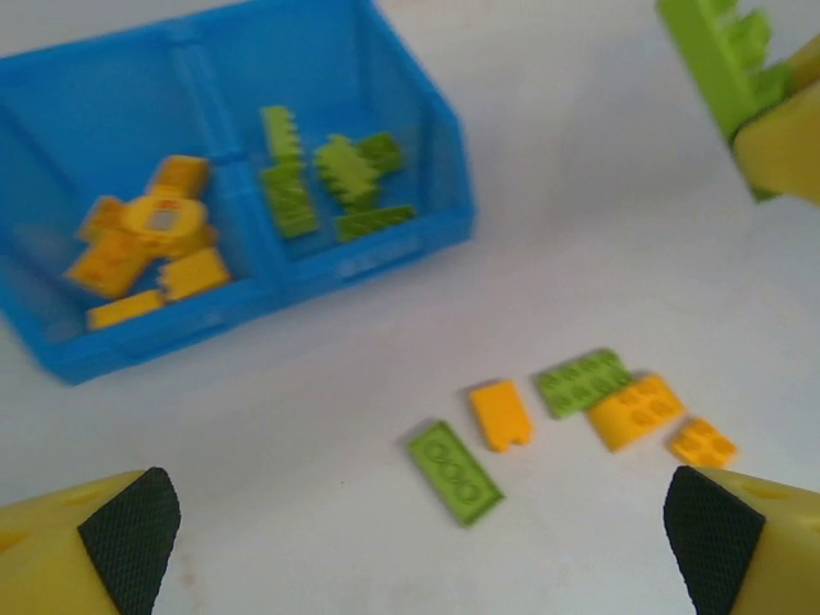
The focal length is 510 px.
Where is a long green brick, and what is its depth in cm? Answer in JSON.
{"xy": [454, 473], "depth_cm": 32.3}
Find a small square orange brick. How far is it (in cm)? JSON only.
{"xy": [698, 445], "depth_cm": 32.9}
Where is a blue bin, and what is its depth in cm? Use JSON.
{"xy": [95, 109], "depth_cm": 41.3}
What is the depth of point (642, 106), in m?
0.510
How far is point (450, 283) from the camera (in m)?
0.403
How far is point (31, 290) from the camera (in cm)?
30.8
